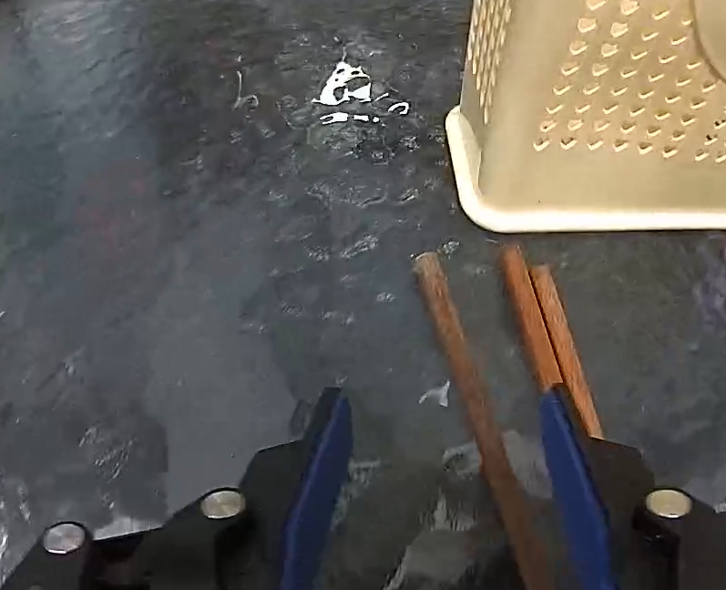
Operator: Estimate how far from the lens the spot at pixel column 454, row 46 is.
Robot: Approximately 24.2 cm.
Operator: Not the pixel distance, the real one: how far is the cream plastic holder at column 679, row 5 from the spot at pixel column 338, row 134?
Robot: Approximately 13.3 cm.
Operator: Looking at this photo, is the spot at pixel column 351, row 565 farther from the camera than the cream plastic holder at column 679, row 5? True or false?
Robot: True.
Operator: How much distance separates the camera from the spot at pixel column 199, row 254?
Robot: Approximately 17.7 cm.
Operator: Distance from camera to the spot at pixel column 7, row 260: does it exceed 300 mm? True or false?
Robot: False.
